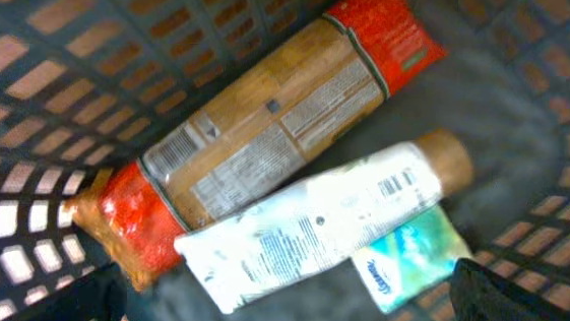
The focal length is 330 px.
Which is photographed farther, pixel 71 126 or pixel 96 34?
pixel 71 126

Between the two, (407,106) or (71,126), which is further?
(407,106)

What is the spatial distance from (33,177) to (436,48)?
0.30m

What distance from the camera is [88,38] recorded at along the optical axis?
0.552ft

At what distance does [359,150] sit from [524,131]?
0.14 metres

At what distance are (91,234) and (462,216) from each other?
0.29m

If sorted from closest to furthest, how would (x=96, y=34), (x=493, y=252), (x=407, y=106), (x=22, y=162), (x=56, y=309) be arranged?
(x=56, y=309), (x=96, y=34), (x=22, y=162), (x=493, y=252), (x=407, y=106)

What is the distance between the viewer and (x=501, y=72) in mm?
270

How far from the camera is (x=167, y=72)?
225 mm

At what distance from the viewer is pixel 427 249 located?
0.758 feet

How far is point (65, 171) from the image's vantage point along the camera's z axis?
0.24 meters

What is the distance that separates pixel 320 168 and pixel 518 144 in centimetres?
16.2

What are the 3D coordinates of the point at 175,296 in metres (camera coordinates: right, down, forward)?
(-0.089, 0.111, 0.269)

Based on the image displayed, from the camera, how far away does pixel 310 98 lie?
24.5 centimetres

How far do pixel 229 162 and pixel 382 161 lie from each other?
0.360ft

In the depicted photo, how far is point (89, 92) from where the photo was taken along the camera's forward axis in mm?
198

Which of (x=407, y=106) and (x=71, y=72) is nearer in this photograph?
(x=71, y=72)

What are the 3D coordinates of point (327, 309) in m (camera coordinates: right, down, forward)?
(0.034, 0.118, 0.259)

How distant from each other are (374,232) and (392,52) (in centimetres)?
13.3

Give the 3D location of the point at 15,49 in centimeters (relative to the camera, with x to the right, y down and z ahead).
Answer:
(-12.2, -5.1, 15.1)

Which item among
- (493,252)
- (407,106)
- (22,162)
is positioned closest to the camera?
(22,162)

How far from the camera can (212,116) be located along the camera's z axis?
0.25 m

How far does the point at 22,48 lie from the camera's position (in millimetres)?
152
